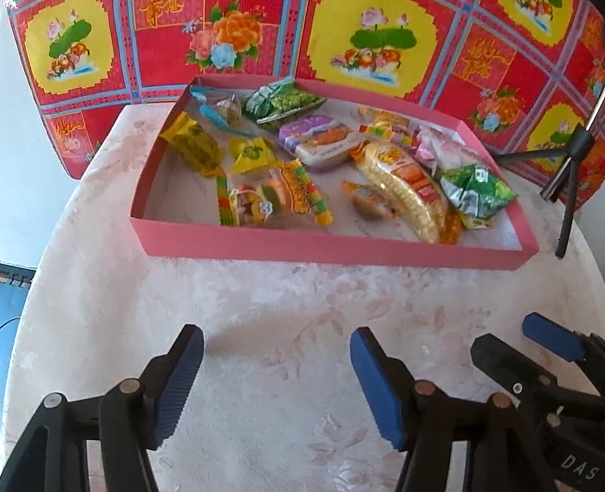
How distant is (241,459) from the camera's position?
95 mm

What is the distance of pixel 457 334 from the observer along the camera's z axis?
15.0 centimetres

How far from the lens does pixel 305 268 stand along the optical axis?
0.154m

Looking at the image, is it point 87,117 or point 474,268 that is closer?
point 474,268

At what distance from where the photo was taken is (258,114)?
20.9 cm

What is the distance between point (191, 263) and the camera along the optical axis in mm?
141

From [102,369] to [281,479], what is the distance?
0.099 meters

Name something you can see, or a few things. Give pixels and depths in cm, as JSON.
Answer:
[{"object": "pink tray", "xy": [333, 245], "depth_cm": 13.8}, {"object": "pale floral table", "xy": [287, 311], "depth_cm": 13.8}]

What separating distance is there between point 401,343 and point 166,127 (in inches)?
7.64

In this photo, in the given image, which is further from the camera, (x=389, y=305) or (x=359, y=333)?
(x=389, y=305)

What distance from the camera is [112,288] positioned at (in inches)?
4.85

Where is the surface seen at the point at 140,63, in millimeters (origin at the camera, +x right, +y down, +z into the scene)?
(-146, -175, 190)

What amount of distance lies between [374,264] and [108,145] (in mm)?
222

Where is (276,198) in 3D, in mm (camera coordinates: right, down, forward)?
(-13, -25, 148)

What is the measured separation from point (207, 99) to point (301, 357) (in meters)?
0.189

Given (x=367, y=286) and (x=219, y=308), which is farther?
(x=367, y=286)

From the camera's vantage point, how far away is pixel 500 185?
0.147 meters

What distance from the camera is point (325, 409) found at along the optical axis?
11.5cm
